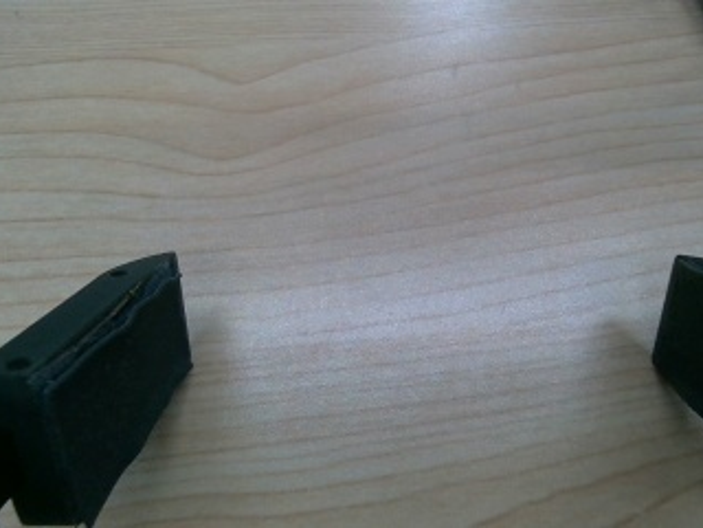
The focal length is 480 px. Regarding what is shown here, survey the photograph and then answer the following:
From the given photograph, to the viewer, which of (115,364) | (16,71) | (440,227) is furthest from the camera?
(16,71)

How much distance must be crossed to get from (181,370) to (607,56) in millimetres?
133

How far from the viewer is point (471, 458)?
8.8cm

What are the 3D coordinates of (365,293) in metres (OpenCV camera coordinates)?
(0.003, 0.006, 0.102)

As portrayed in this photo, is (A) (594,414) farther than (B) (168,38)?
No

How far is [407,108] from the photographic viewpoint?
12.2 cm

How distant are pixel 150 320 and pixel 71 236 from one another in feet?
0.169

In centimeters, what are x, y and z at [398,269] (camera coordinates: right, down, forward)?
(1.0, 0.1, 10.4)

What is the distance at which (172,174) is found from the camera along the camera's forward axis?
0.117m

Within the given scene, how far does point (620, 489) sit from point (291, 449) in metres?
0.061

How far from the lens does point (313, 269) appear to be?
4.15 inches

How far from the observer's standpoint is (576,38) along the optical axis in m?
0.130

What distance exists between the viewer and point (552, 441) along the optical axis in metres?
0.089

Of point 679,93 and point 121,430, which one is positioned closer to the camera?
point 121,430

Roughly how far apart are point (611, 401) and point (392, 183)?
0.066 metres

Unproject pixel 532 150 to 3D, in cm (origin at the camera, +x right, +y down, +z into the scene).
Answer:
(4.5, -2.8, 11.6)

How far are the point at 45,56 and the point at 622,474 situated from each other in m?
0.173

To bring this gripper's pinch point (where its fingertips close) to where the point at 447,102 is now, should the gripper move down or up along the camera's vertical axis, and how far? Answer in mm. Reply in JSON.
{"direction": "up", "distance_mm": 44}

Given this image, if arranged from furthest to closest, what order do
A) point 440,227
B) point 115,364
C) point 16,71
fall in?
point 16,71
point 440,227
point 115,364

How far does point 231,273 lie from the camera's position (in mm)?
106

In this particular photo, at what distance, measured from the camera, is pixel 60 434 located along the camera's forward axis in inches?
2.26

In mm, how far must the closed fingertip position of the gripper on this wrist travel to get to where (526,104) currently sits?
54

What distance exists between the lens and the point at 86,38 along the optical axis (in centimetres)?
13.7

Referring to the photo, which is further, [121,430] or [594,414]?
[594,414]

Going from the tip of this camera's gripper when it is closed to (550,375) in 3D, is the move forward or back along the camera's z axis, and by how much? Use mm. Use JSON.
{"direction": "back", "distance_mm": 17}

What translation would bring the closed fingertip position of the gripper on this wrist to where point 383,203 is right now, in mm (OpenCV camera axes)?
(-7, -16, 0)

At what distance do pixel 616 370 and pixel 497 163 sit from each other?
54 millimetres
